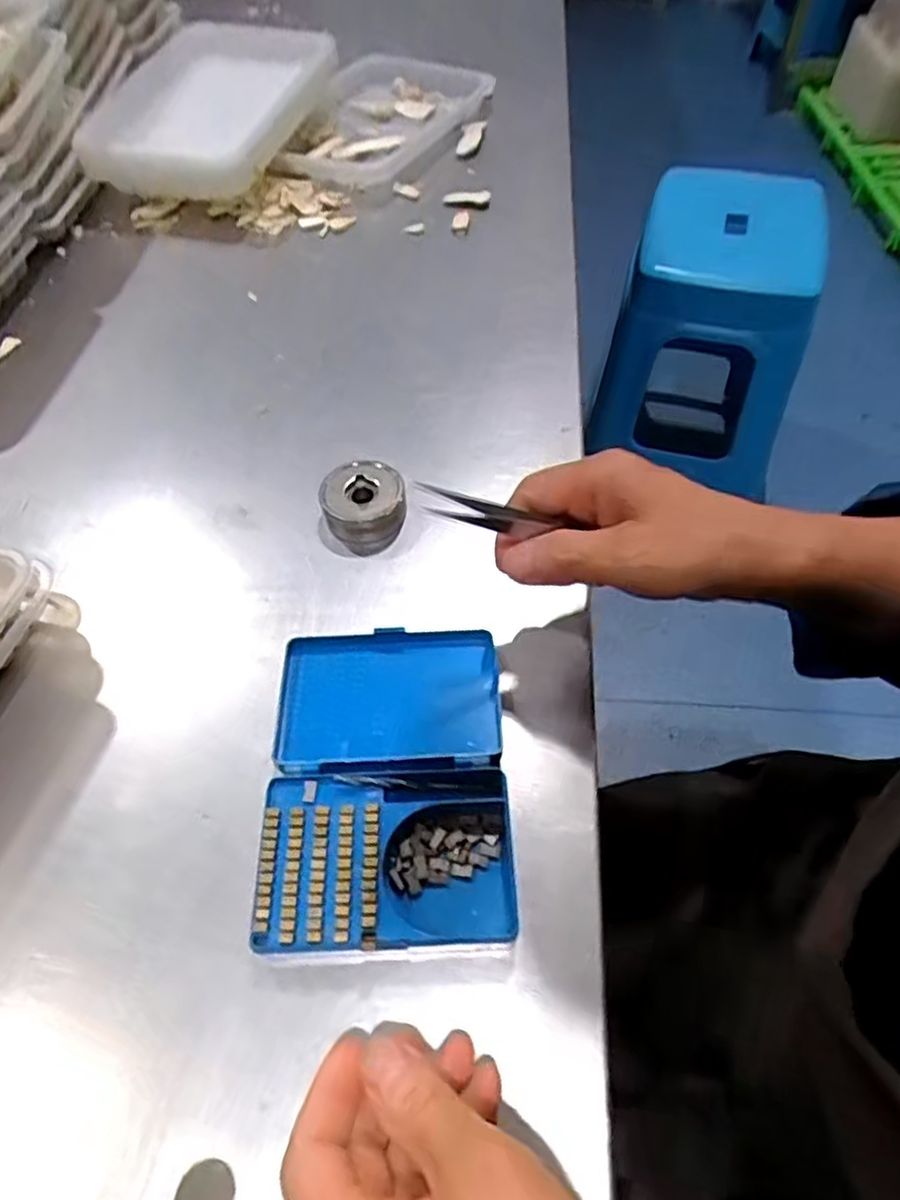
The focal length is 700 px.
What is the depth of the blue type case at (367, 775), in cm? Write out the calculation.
Edge pixels: (384, 629), (384, 956)
Real size ≈ 14.8 cm
Apparent size = 956 - 629 = 327 px
Depth = focal length · real size / apparent size = 700 · 14.8 / 327 = 31.7 cm
